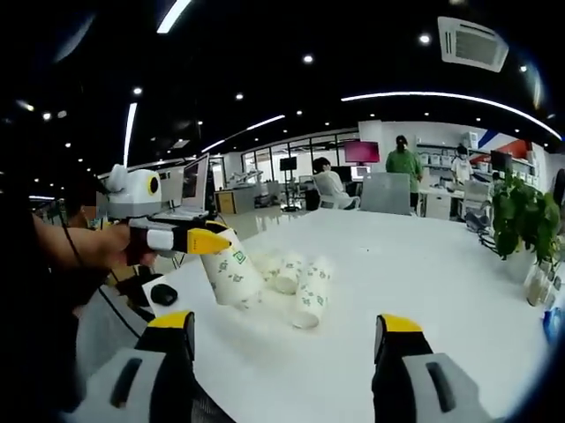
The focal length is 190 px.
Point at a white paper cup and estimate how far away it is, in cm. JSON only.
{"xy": [285, 282], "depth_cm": 40.9}
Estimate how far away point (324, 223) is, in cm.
97.0
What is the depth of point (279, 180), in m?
5.352
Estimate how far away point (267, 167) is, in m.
5.334
